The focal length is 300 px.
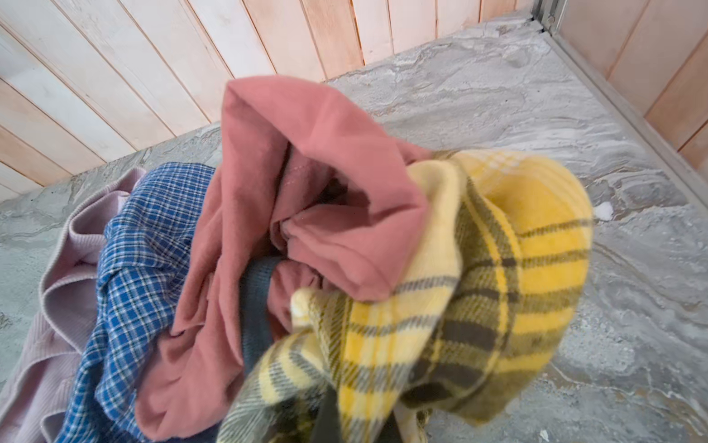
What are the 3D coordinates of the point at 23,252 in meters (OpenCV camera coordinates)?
(-0.505, 0.045, 0.462)

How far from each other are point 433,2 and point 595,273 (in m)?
0.40

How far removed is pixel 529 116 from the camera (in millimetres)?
355

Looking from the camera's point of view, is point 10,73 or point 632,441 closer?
point 632,441

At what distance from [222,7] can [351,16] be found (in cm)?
17.4

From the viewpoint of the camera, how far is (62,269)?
0.21m

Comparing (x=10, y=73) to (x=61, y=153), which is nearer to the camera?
(x=10, y=73)

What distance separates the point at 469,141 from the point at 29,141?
0.68m

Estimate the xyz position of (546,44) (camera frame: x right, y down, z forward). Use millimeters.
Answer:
(258, -222, 400)

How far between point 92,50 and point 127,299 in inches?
16.48

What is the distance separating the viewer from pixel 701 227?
0.26 meters

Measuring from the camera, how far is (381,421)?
6.7 centimetres

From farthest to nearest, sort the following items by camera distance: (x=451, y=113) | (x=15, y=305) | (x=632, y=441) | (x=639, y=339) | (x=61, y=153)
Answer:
(x=61, y=153)
(x=15, y=305)
(x=451, y=113)
(x=639, y=339)
(x=632, y=441)

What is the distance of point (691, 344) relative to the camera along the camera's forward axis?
0.23 m

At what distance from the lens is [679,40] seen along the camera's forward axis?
0.31m

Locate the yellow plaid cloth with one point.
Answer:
(479,300)

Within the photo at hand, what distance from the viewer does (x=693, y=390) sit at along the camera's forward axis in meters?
0.22

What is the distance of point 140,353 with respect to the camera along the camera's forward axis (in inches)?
6.29
